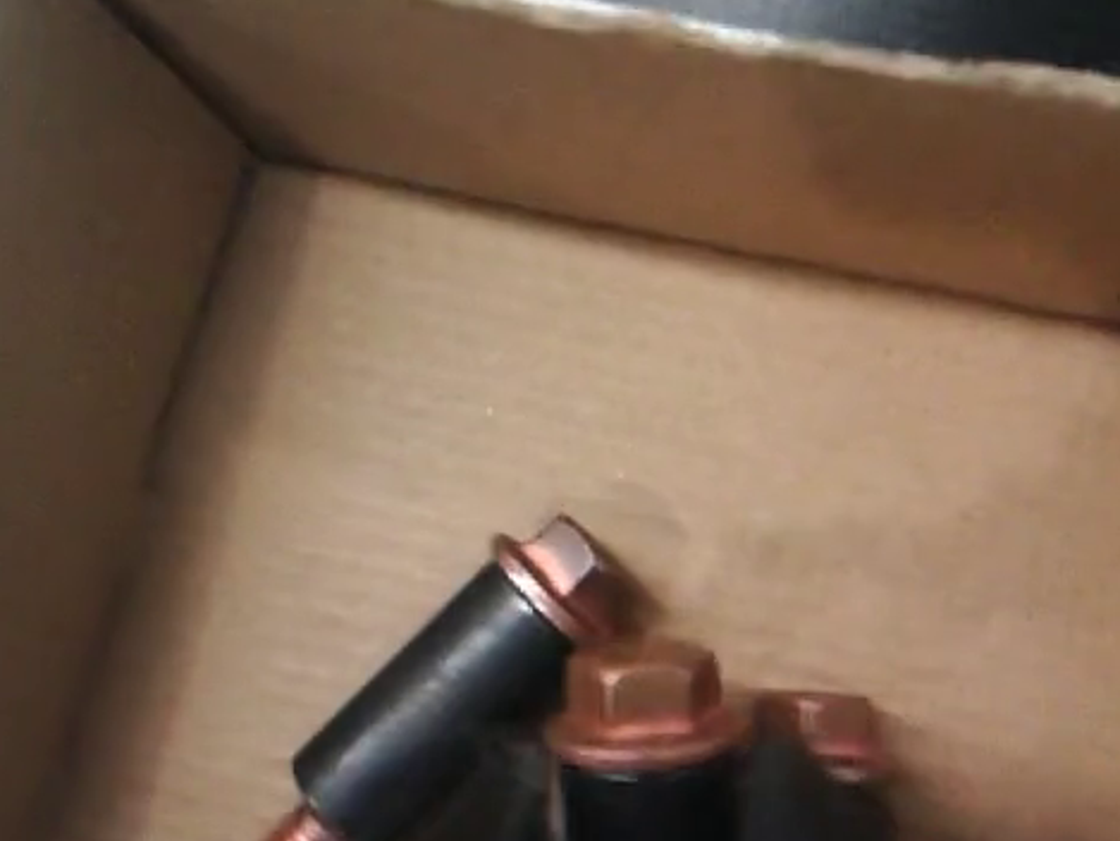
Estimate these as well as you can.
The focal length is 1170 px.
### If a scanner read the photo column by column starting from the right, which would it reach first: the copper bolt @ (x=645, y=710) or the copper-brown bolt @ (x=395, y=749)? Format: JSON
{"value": "the copper bolt"}

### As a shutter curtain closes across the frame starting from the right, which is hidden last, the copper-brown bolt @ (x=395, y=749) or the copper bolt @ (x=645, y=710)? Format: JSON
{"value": "the copper-brown bolt"}

